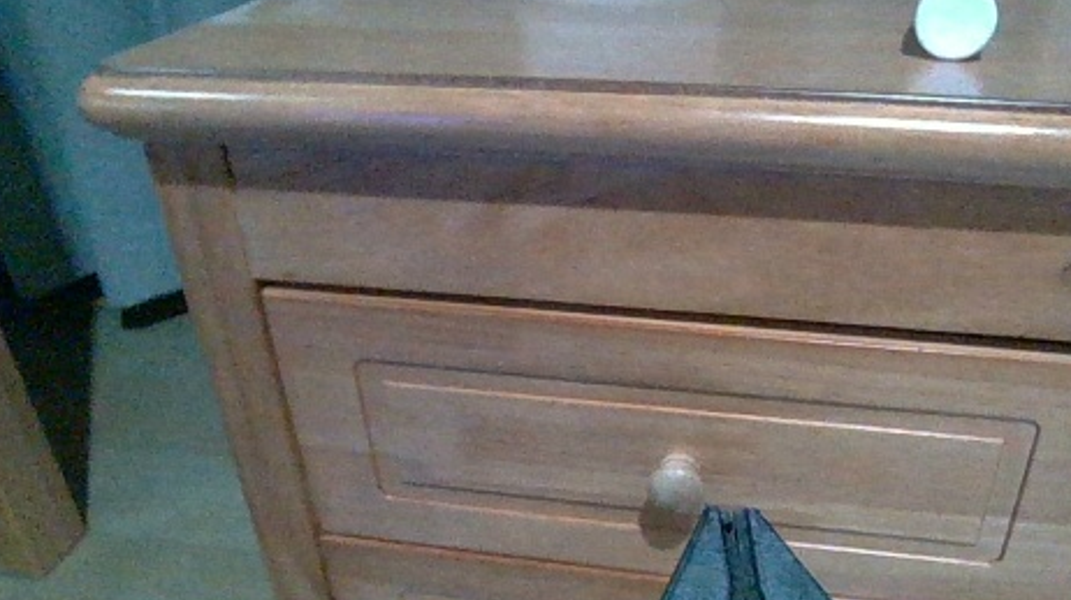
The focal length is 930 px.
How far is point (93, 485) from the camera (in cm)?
90.7
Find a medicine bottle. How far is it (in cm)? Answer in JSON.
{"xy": [956, 12], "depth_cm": 35.4}
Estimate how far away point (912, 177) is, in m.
0.321
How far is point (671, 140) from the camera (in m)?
0.322
